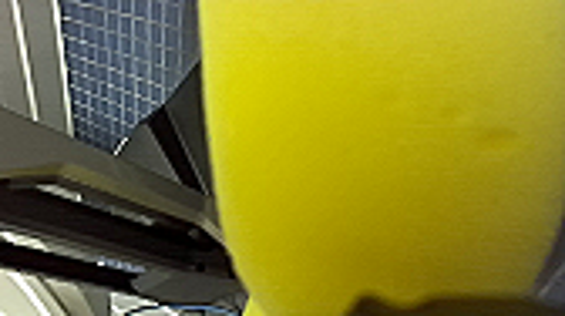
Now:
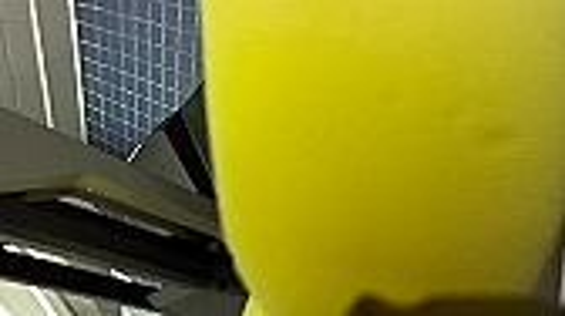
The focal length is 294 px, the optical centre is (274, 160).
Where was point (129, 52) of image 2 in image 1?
[117, 48]
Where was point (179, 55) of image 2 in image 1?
[166, 51]
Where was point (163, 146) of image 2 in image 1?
[146, 137]
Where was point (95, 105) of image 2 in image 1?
[82, 102]
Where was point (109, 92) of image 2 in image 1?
[96, 89]
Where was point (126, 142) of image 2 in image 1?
[113, 138]
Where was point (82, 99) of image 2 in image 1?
[68, 95]
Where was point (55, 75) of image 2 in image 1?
[39, 71]
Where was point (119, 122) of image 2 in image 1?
[107, 119]
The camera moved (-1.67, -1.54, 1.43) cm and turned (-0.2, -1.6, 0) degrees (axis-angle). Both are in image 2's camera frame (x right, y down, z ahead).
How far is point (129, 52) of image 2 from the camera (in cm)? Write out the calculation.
Same point in image 1: (117, 48)
Lens distortion: small
Corrected for the turn = (117, 48) rotated by (0.2, 1.6, 0) degrees = (127, 48)
Disparity in y = 48 − 52 = -4 px, too small to triangulate
Depth ≈ 84.1 cm
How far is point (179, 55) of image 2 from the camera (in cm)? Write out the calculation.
Same point in image 1: (166, 51)
Lens distortion: small
Corrected for the turn = (166, 51) rotated by (0.2, 1.6, 0) degrees = (175, 51)
Disparity in x = 175 − 179 = -4 px, too small to triangulate
Depth ≈ 75.7 cm
